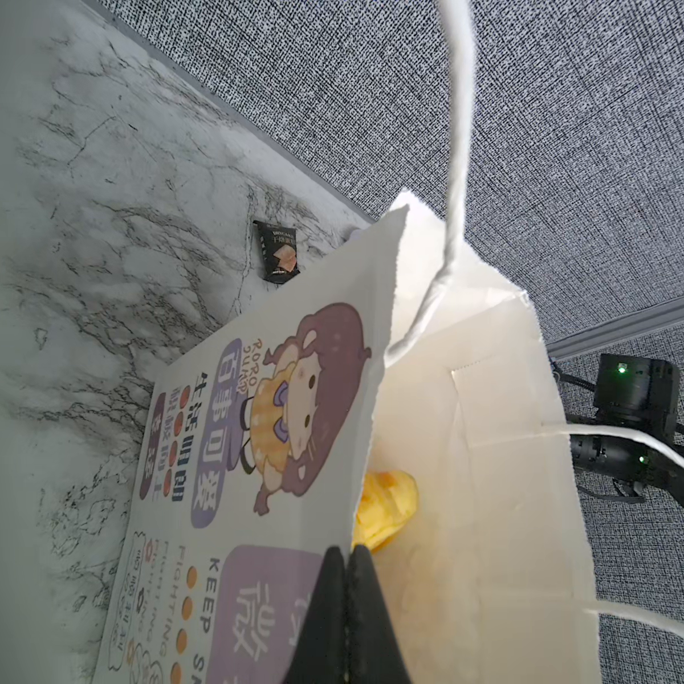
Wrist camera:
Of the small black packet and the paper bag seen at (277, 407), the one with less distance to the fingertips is the paper bag.
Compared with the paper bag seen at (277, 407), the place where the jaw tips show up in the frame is lower.
